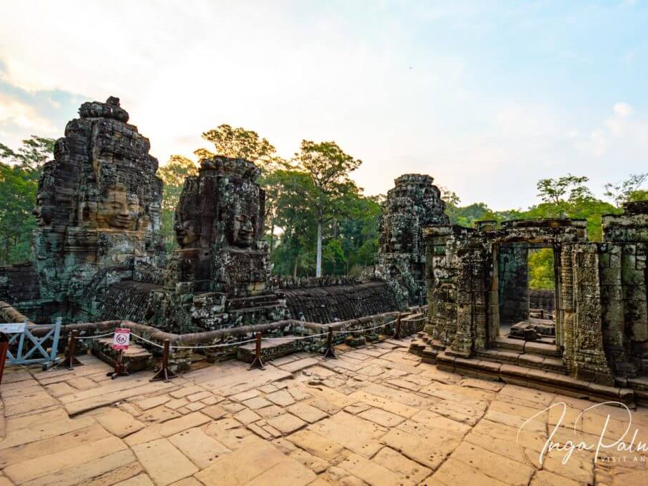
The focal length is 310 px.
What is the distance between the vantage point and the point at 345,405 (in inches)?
180

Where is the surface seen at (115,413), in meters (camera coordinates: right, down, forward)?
(-2.74, 2.25, 4.20)

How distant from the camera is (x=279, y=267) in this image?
91.3ft

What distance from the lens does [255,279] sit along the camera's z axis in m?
7.63

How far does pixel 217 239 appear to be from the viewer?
7.41 meters

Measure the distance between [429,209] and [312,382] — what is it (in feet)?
33.1

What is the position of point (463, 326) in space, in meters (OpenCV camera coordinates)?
(2.90, 1.73, 6.27)

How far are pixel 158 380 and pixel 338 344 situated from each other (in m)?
4.07

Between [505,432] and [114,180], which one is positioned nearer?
[505,432]

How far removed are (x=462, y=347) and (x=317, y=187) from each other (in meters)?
19.3

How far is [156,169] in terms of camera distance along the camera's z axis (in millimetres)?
15433

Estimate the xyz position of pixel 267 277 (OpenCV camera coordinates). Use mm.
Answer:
(-1420, 883, 7878)

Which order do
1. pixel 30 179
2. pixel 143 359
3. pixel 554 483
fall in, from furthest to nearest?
pixel 30 179, pixel 143 359, pixel 554 483

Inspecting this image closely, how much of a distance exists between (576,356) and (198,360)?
6.98m

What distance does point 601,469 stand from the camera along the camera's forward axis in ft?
10.1

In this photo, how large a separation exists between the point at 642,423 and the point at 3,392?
912 centimetres

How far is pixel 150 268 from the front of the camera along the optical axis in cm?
1169

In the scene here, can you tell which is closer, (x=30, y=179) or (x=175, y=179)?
(x=30, y=179)

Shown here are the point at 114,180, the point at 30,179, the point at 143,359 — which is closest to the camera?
the point at 143,359

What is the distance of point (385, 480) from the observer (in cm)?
293

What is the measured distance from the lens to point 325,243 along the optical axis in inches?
1112

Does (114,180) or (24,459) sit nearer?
(24,459)

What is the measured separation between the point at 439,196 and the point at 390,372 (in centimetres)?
992
